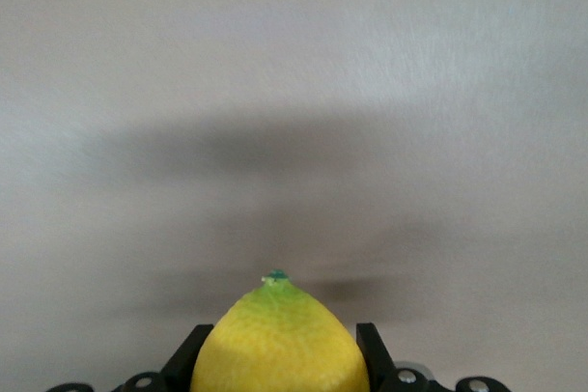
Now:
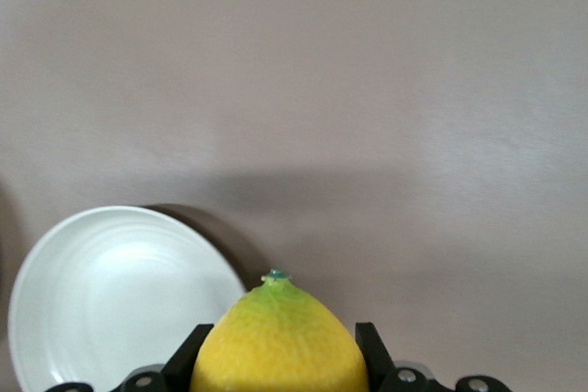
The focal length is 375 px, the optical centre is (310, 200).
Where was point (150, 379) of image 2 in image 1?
on the gripper
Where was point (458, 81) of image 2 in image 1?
out of view
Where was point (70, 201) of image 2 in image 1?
out of view
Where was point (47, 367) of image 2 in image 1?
out of view
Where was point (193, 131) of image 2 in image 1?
out of view
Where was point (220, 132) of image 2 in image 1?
out of view
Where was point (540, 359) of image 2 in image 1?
[141, 276]
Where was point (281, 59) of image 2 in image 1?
out of view
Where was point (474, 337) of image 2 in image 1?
[66, 261]
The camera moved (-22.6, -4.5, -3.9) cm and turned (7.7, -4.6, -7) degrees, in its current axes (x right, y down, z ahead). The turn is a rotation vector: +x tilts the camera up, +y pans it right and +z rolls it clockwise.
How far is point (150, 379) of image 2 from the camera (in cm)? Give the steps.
Match in image 1: it moves with the camera, so can't triangulate
Depth ≈ 11.1 cm
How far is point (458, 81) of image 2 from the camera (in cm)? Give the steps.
Match in image 1: out of view, so can't triangulate
Depth ≈ 23.1 cm
